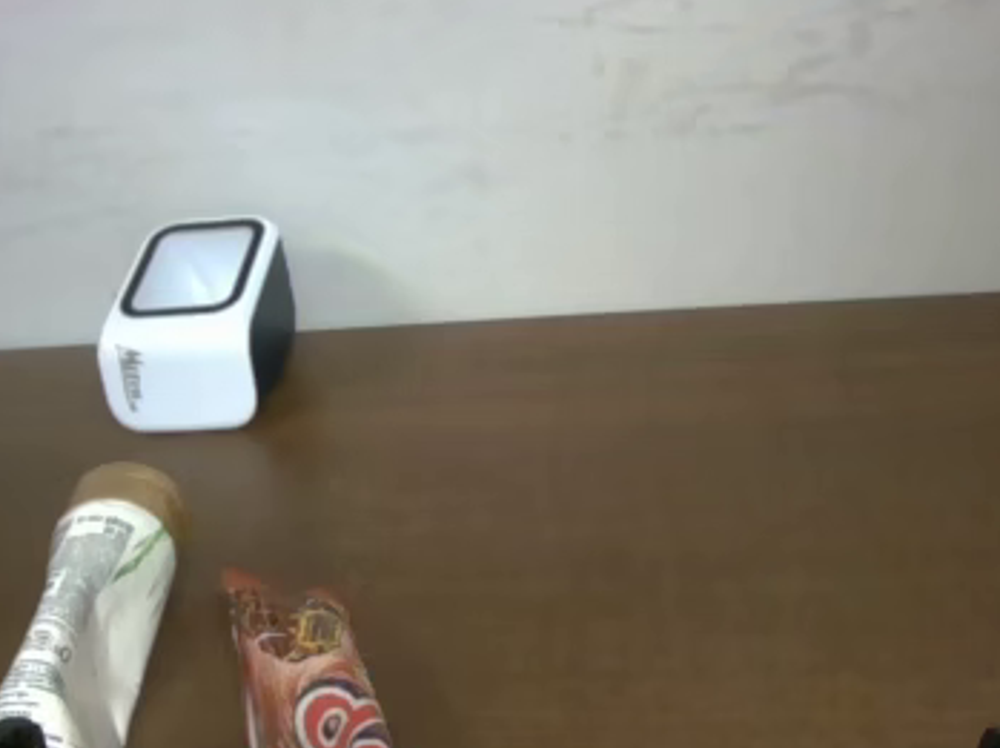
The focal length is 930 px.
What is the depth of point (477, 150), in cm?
58.3
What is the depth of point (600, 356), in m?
0.567
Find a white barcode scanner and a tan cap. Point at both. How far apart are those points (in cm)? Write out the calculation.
White barcode scanner: pixel (199, 333), depth ≈ 51.2 cm
Tan cap: pixel (121, 480), depth ≈ 38.8 cm
Offset in the image plane ≈ 7.5 cm
Depth offset = 51.2 - 38.8 = 12.4 cm
Straight-line distance = sqrt(offset in the image plane^2 + depth offset^2) = sqrt(7.5^2 + 12.4^2) = 14.5 cm
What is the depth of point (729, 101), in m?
0.554
